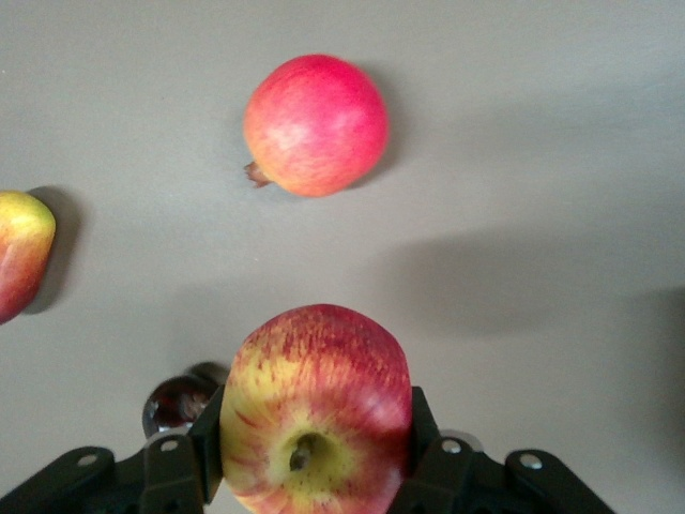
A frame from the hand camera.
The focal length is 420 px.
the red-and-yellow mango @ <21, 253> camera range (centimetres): 28.8
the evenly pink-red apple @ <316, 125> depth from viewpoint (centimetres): 20.0
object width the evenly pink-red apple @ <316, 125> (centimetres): 7.7
